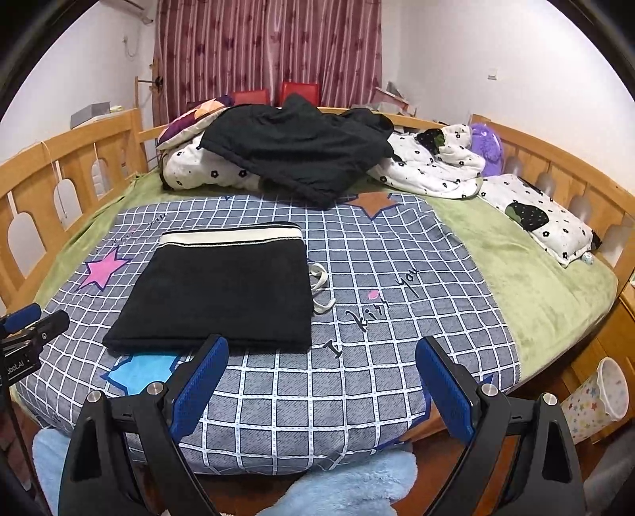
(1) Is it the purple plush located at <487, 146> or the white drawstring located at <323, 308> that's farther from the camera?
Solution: the purple plush
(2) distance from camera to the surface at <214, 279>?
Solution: 36.5 cm
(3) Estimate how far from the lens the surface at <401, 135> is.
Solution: 109.5 cm
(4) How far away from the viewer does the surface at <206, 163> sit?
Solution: 65.9 cm
